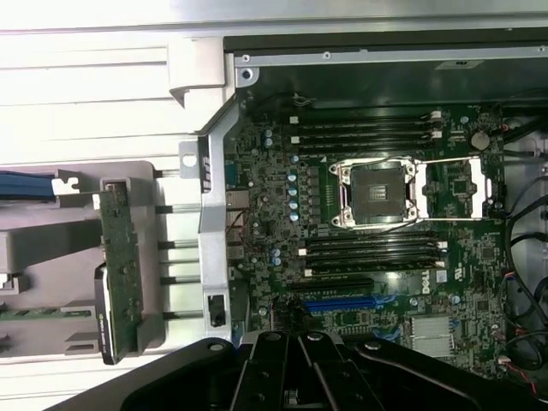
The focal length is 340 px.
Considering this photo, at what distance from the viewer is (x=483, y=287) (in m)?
0.37

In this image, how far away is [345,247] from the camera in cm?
35.9

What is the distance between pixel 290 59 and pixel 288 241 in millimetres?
198

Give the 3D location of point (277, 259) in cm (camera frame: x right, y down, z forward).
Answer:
(0.5, 5.2, 35.1)

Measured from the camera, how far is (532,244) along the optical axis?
382 millimetres

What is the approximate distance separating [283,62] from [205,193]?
0.10 metres

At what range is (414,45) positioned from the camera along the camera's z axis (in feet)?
0.68

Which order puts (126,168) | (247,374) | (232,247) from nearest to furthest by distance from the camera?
(247,374), (232,247), (126,168)

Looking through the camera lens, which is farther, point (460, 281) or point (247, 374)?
point (460, 281)

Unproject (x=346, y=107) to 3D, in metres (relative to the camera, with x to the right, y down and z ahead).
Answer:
(0.076, -0.106, 0.350)

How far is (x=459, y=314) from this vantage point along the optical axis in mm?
368

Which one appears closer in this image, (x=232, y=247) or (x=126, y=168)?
(x=232, y=247)

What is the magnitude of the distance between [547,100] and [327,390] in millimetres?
424

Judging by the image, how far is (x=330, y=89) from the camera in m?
0.28

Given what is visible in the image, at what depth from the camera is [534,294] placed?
359 mm

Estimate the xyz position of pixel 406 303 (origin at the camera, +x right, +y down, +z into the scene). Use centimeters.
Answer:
(14.5, 10.3, 36.5)

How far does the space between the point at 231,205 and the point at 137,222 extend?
11.7 centimetres

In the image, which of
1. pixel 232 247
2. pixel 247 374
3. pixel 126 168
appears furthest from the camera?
pixel 126 168

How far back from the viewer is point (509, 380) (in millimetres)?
373

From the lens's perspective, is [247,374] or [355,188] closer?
[247,374]

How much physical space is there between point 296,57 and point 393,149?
0.627ft

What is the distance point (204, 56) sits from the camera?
202mm

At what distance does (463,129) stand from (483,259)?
5.62 inches
